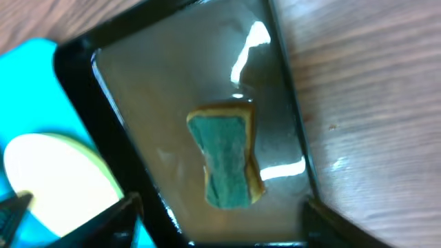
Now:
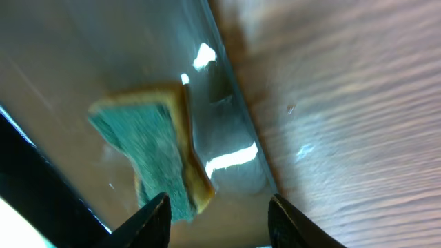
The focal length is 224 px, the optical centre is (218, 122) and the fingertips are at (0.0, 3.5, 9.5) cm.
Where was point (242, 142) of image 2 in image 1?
[291, 151]
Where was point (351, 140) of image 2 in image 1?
[380, 156]
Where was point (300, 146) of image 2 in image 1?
[337, 158]
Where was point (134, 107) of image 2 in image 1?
[221, 118]
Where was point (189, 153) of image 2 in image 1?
[250, 156]
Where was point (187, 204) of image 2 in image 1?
[246, 194]
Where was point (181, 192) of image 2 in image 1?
[242, 184]
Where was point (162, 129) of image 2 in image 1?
[237, 136]
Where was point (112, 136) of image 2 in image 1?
[199, 137]
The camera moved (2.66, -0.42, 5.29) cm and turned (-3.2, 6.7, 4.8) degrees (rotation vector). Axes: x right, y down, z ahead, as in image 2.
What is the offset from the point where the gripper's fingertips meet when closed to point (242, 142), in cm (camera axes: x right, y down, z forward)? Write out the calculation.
Match in image 1: (291, 151)
Lens distortion: small
Corrected for the turn = (291, 151) rotated by (3.2, -6.7, -4.8) degrees = (264, 133)
Disparity in x = 264 - 242 = 22 px
Pixels from centre = 264 - 218 = 46 px
Depth = (focal length · move right - pixels from centre · move ahead) / disparity = (224 · 2.66 - 46 · 5.29) / 22 = (595.84 - 243.34) / 22 = 352.5 / 22 = 16.0 cm
Right of the camera = (x - centre x) · depth / focal length = (242 - 218) · 16.0 / 224 = 1.7 cm
Down from the camera = (y - centre y) · depth / focal length = (142 - 122) · 16.0 / 224 = 1.4 cm
From the fingertips = (right, down, depth) - fingertips = (1.7, 1.4, 16.0) - (0.0, 3.5, 9.5) = (1.7, -2.1, 6.5) cm
Would closing now pinch that exact spot? no
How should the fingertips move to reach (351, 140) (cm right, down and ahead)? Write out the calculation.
Match in image 1: (380, 156)
Lens distortion: small
Corrected for the turn = (380, 156) rotated by (3.2, -6.7, -4.8) degrees = (344, 130)
Disparity in y = 130 - 140 = -10 px
Pixels from centre = 130 - 122 = 8 px
Depth = (focal length · move down - pixels from centre · move ahead) / disparity = (224 · (-0.42) - 8 · 5.29) / (-10) = (-94.08 - 42.32) / (-10) = -136.4 / (-10) = 13.6 cm
Right of the camera = (x - centre x) · depth / focal length = (351 - 218) · 13.6 / 224 = 8.1 cm
Down from the camera = (y - centre y) · depth / focal length = (140 - 122) · 13.6 / 224 = 1.1 cm
From the fingertips = (right, down, depth) - fingertips = (8.1, 1.1, 13.6) - (0.0, 3.5, 9.5) = (8.1, -2.4, 4.1) cm
Would closing now pinch that exact spot? no
